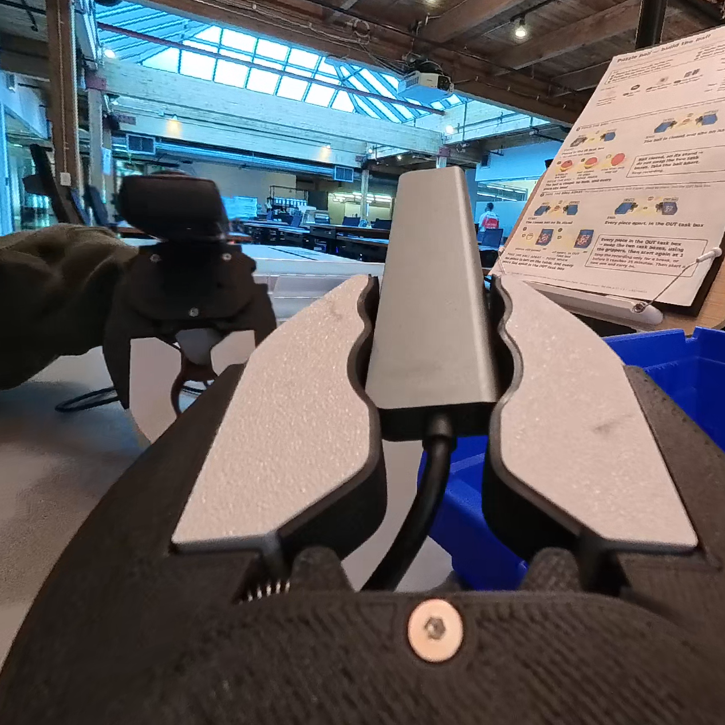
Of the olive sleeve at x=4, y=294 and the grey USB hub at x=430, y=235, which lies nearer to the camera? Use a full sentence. In this photo, of the olive sleeve at x=4, y=294 and the grey USB hub at x=430, y=235, the one closer to the camera is the grey USB hub.
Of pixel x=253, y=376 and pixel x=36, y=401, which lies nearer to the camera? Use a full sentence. In this photo, of pixel x=253, y=376 and pixel x=36, y=401, the one closer to the camera is pixel x=253, y=376.
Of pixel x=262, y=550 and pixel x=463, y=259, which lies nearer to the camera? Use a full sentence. In this photo, of pixel x=262, y=550 and pixel x=463, y=259, the one closer to the camera is pixel x=262, y=550.
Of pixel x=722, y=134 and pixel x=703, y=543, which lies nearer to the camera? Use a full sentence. In this photo, of pixel x=722, y=134 and pixel x=703, y=543, the one closer to the camera is pixel x=703, y=543.
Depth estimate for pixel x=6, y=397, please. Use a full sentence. The depth of pixel x=6, y=397 is 420 millimeters.
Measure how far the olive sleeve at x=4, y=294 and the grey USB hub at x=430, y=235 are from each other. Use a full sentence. The actual distance between the olive sleeve at x=4, y=294 and the grey USB hub at x=430, y=235 is close to 329 millimeters.
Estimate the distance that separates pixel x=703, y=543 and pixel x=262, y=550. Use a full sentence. A string stretched from pixel x=703, y=543 to pixel x=262, y=550 would measure 60 millimeters.
